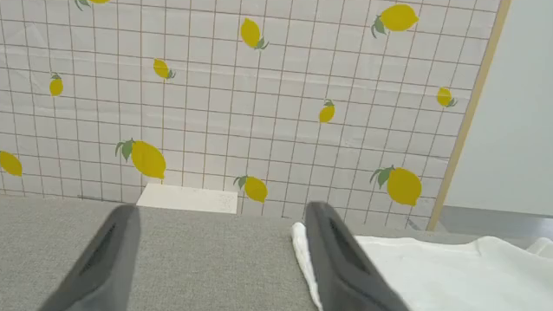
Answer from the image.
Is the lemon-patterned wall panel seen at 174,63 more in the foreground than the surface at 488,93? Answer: yes
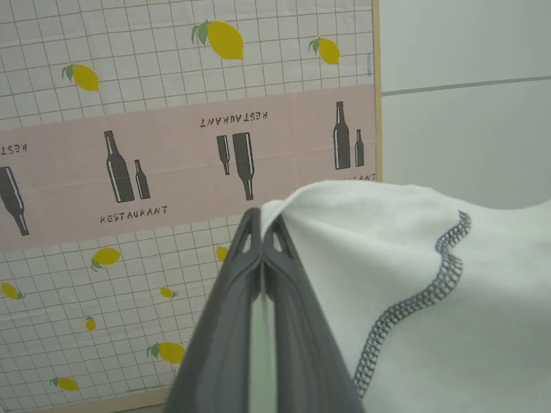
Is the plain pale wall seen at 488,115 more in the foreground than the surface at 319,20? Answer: no
